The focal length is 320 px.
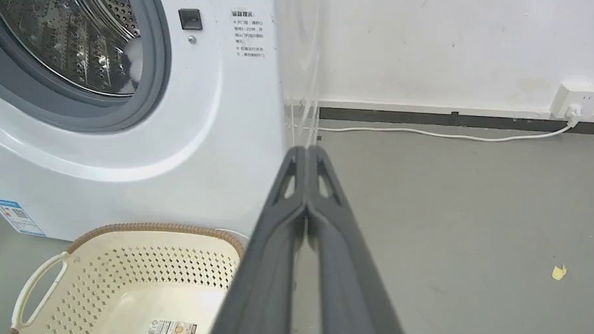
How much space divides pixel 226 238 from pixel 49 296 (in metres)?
0.266

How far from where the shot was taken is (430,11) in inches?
29.05

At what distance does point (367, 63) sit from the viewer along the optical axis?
0.845 m

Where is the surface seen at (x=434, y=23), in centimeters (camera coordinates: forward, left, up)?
(75.5, -33.7, 35.4)

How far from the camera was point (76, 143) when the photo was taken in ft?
1.601

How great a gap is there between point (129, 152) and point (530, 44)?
0.922 metres

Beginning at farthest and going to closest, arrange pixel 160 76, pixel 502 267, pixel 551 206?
1. pixel 551 206
2. pixel 502 267
3. pixel 160 76

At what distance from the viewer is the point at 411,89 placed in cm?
87.9

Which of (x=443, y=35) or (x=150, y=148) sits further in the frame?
(x=443, y=35)

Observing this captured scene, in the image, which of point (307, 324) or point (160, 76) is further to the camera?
point (307, 324)

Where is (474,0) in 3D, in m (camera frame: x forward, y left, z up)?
(0.710, -0.417, 0.390)

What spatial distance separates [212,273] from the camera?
0.581 m

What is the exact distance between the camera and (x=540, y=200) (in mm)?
740

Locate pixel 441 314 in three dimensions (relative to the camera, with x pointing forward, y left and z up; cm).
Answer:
(57.4, -24.9, -25.4)

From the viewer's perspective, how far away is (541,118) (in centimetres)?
86.7

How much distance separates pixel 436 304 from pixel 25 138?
29.24 inches

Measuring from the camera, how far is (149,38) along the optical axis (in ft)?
1.123

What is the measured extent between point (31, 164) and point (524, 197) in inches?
39.10

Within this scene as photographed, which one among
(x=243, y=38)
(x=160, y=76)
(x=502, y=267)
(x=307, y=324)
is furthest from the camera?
(x=502, y=267)

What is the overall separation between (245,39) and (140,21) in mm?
121

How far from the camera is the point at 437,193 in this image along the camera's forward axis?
0.766 metres

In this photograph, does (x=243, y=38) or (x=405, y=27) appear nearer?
(x=243, y=38)

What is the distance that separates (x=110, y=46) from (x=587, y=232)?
3.513ft
